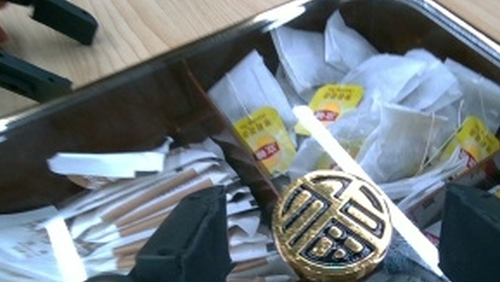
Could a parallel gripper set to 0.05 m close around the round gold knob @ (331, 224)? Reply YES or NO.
YES
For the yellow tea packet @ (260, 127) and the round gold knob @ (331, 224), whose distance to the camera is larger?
yellow tea packet
